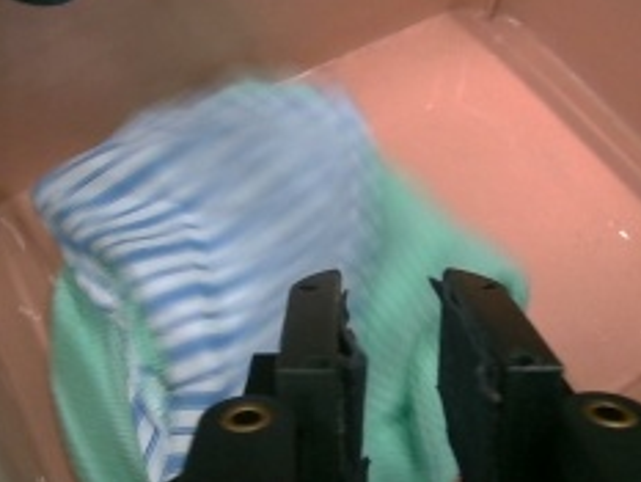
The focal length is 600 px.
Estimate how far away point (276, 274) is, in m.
0.181
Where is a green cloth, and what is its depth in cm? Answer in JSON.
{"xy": [405, 331], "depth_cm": 18.4}
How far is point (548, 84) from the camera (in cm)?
25.6
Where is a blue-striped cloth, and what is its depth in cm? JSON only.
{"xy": [207, 207], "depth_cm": 18.7}
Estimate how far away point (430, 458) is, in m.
0.167
